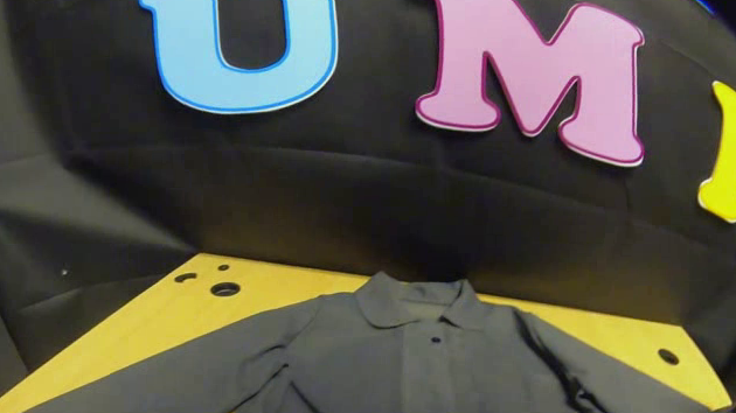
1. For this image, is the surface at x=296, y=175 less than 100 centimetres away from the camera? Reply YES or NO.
YES
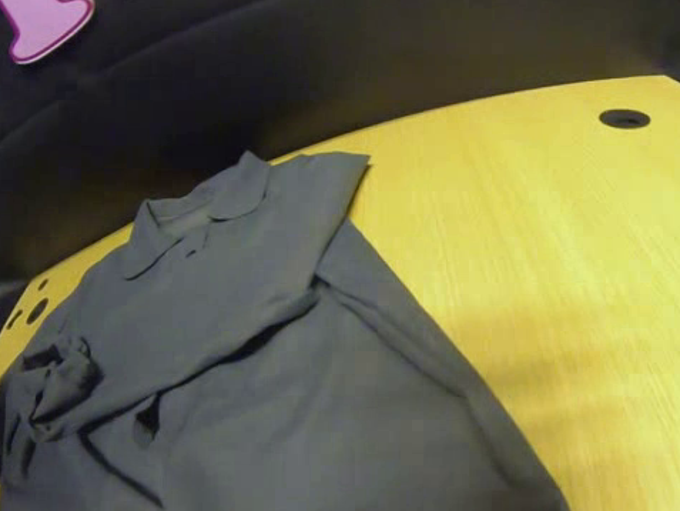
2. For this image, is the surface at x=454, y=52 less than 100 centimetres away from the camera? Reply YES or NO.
YES
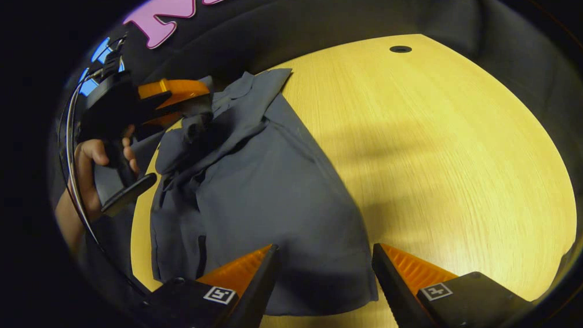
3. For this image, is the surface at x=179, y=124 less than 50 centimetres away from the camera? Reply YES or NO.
NO
